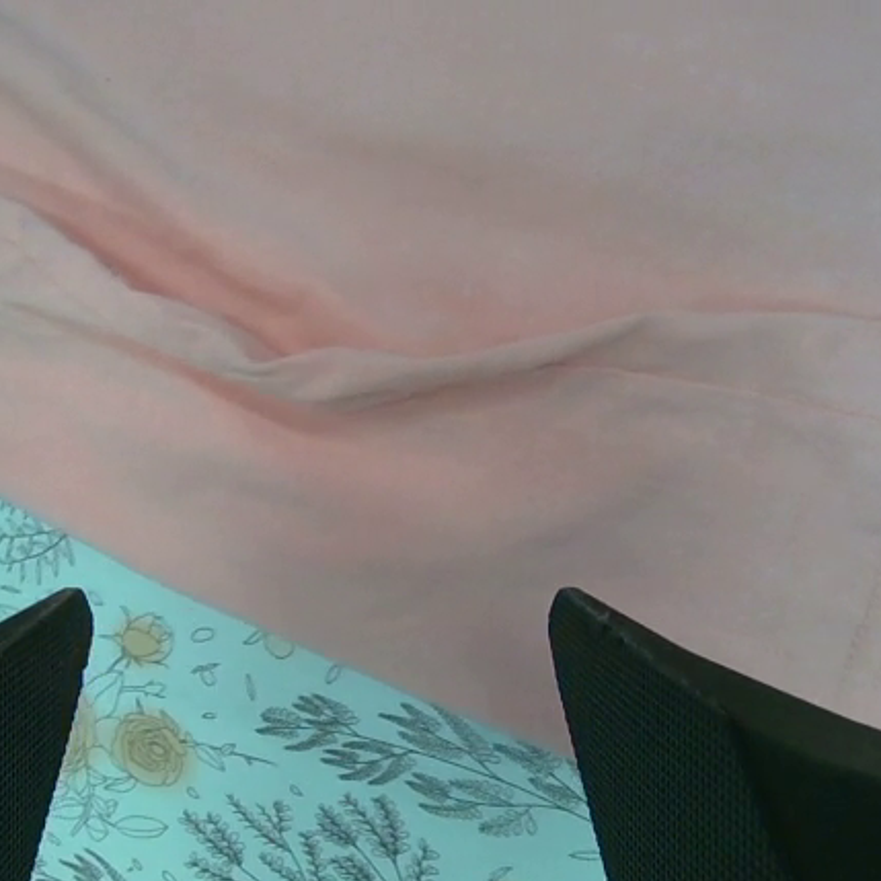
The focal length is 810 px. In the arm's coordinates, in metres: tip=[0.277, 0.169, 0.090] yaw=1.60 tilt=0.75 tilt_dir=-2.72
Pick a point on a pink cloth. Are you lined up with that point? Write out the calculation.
Pink cloth: pixel (395, 319)
Spot straight below the gripper: (417, 522)
Error right in the image ~ -0.006 m
Error up in the image ~ 0.053 m
Image right, in the arm's axes = (cos(yaw), sin(yaw)) = (cos(1.60), sin(1.60)) = (-0.029, 1.000)
Image up, in the arm's axes = (-sin(yaw), cos(yaw)) = (-1.000, -0.029)
Move = error right * image right + error up * image up = -0.006 * (-0.029, 1.000) + 0.053 * (-1.000, -0.029) = (-0.053, -0.008) m
New position = tip + move = (0.277, 0.169) + (-0.053, -0.008) = (0.224, 0.161) m
Length of the move = sqrt((-0.053)**2 + (-0.008)**2) = 0.054 m
Lined up (within 0.02 m)? 0.054 >= 0.02, so no
